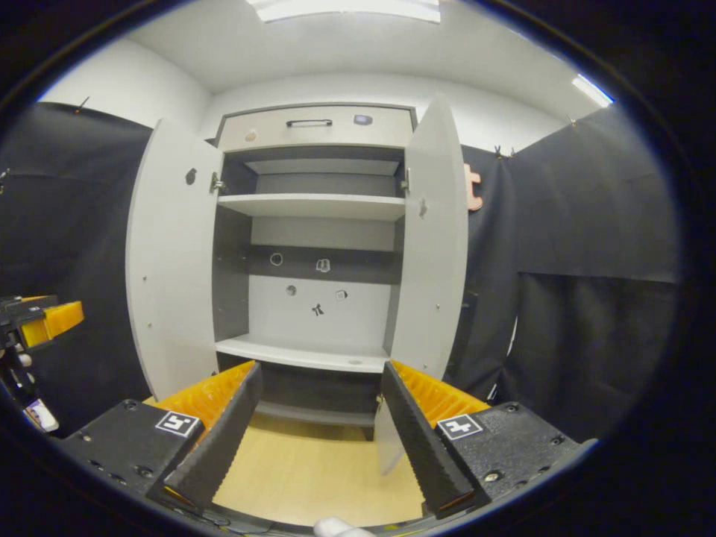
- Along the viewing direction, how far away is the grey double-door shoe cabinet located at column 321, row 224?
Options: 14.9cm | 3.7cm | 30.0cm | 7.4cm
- 30.0cm
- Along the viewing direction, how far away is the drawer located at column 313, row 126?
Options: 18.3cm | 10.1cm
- 18.3cm
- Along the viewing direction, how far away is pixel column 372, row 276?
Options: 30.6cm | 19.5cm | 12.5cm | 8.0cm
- 30.6cm
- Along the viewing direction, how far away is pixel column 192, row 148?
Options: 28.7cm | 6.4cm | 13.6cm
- 13.6cm
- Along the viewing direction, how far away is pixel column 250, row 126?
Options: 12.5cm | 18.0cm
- 18.0cm
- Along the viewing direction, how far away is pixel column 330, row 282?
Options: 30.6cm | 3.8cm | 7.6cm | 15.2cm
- 30.6cm
